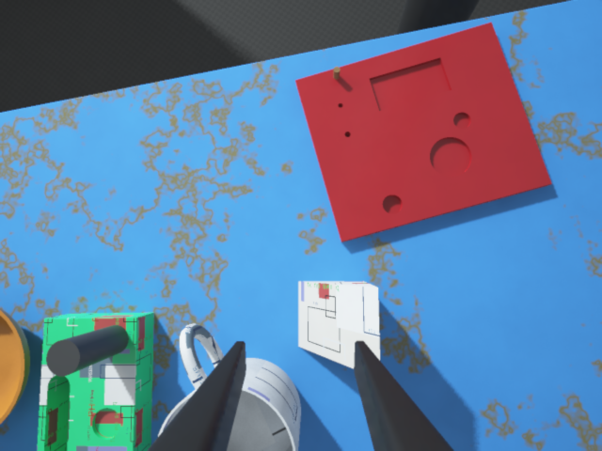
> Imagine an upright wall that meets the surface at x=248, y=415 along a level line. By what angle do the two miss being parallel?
90°.
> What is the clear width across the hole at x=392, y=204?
1.6cm.
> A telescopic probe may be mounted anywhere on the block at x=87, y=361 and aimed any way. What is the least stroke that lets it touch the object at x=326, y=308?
12.5cm.
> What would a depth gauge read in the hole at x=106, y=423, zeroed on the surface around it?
0.4cm.
